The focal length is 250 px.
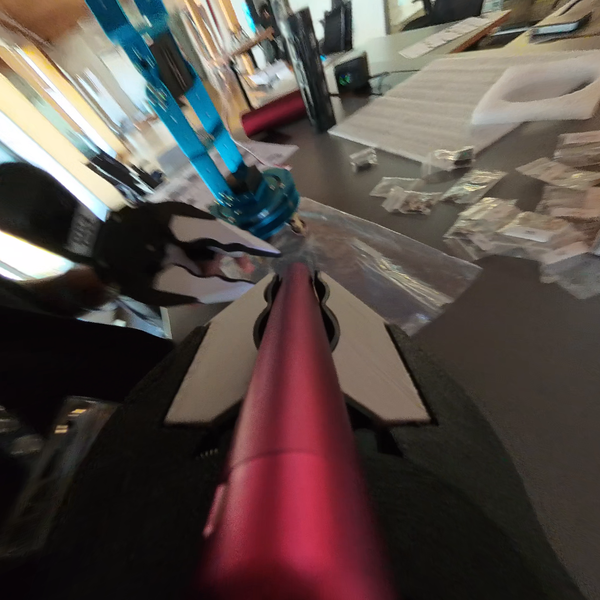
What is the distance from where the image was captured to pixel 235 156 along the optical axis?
0.312 m

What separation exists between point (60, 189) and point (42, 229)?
0.030m

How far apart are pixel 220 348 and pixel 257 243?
0.156m

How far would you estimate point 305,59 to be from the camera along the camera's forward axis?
0.456 meters

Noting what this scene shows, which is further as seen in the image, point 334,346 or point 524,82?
point 524,82

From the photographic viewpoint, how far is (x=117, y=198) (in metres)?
4.157

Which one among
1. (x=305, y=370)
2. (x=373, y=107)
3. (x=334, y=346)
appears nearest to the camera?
(x=305, y=370)

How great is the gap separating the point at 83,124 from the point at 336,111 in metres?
6.834

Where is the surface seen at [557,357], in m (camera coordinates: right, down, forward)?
(0.173, 0.038, 0.169)

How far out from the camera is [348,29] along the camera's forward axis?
2.607m

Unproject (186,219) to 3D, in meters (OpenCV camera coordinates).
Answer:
(-0.102, -0.073, 0.226)

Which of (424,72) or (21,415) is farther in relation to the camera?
(424,72)

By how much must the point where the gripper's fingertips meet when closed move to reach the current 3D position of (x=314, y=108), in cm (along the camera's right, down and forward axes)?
(3.0, -37.6, 36.1)

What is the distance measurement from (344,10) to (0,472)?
12.852 ft

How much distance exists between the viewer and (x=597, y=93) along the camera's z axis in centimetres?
27.7

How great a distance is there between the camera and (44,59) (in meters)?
4.609

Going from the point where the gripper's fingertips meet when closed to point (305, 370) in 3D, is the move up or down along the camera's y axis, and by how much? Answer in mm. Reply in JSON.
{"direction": "down", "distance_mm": 32}

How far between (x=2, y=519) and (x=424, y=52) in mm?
2300

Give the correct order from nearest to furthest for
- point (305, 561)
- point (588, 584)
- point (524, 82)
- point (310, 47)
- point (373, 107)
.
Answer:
point (305, 561)
point (588, 584)
point (524, 82)
point (310, 47)
point (373, 107)

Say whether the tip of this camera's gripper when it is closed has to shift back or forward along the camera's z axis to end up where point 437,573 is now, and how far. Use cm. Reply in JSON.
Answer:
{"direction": "back", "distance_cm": 11.4}

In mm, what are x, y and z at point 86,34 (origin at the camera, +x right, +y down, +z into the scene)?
(-3941, -4891, 4638)

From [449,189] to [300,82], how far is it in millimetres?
390

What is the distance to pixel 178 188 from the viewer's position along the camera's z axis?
671 mm

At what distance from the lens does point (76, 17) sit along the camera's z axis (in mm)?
4674

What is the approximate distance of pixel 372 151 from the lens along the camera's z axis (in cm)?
41.2

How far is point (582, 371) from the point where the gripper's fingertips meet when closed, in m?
0.190

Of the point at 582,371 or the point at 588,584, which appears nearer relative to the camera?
the point at 588,584
